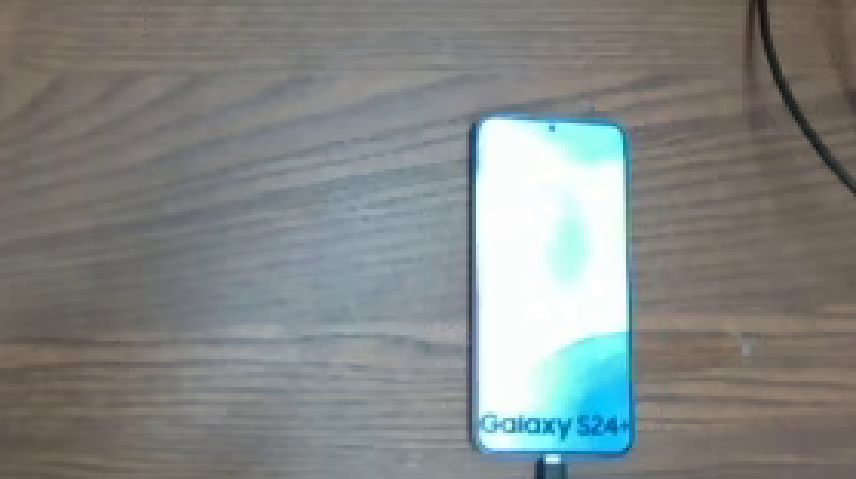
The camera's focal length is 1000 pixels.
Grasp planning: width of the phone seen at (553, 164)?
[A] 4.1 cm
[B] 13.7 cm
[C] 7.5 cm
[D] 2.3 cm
C
